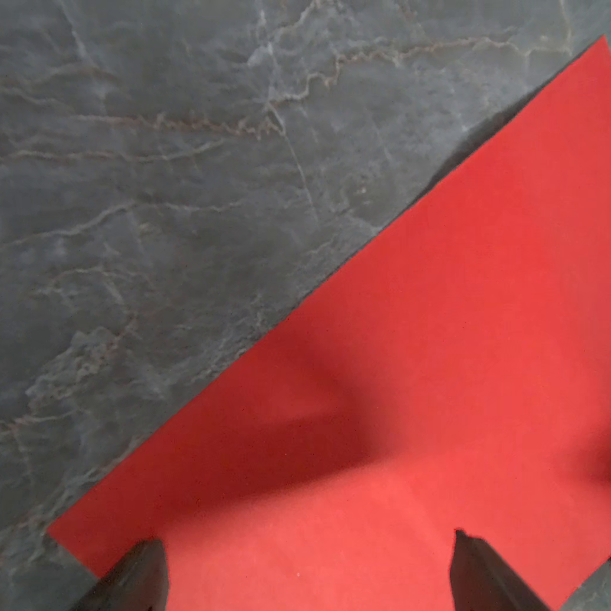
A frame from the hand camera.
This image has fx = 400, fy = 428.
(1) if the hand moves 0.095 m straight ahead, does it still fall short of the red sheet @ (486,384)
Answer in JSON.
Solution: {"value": false}
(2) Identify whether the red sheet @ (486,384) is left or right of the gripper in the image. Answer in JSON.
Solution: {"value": "right"}
